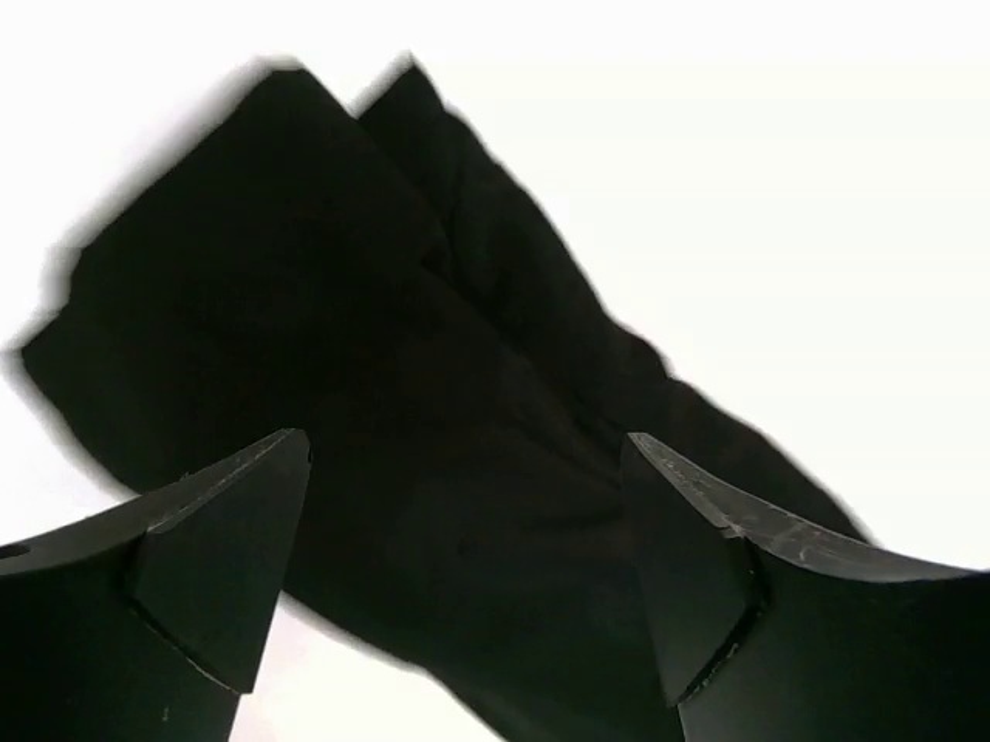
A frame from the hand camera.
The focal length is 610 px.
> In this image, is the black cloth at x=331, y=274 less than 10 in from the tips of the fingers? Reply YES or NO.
YES
